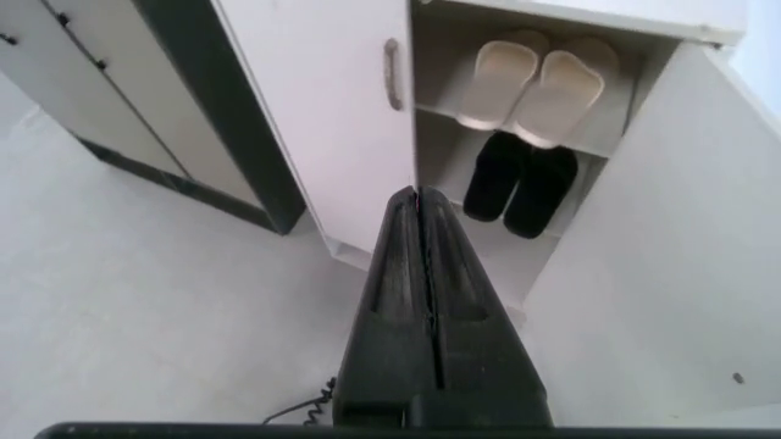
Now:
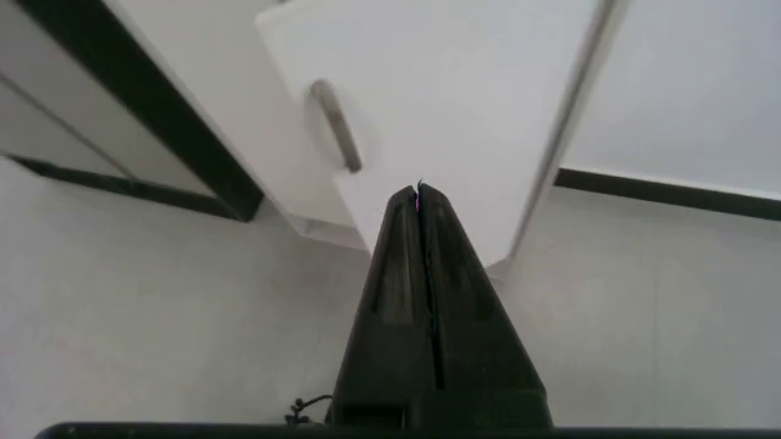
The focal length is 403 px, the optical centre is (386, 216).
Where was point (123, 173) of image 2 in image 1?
[183, 172]
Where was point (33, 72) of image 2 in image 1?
[138, 81]
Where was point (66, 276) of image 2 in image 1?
[108, 257]
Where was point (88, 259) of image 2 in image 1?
[131, 244]
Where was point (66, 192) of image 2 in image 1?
[121, 179]
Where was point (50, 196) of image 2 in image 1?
[106, 181]
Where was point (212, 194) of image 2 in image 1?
[259, 205]
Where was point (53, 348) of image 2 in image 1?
[86, 322]
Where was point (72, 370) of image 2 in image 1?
[100, 346]
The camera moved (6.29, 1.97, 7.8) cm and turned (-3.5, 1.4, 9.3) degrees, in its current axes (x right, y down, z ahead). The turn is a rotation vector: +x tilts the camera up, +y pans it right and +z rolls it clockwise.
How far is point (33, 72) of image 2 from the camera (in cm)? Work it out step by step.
Same point in image 1: (138, 81)
Lens distortion: small
Corrected for the turn = (138, 81) rotated by (3.5, -1.4, -9.3) degrees = (98, 95)
Shift in x = 98 - 33 = 65 px
Pixels from centre = 98 - 386 = -288 px
Depth = (focal length * move right - pixels from centre * move ahead) / shift = (403 * 6.29 - (-288) * 7.8) / 65 = (2534.87 - (-2246.4)) / 65 = 4781.27 / 65 = 73.6 cm
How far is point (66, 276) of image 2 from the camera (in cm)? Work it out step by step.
Same point in image 1: (108, 257)
Lens distortion: small
Corrected for the turn = (108, 257) rotated by (3.5, -1.4, -9.3) degrees = (104, 278)
Shift in x = 104 - 66 = 38 px
Pixels from centre = 104 - 386 = -282 px
Depth = (focal length * move right - pixels from centre * move ahead) / shift = (403 * 6.29 - (-282) * 7.8) / 38 = (2534.87 - (-2199.6)) / 38 = 4734.47 / 38 = 124.6 cm
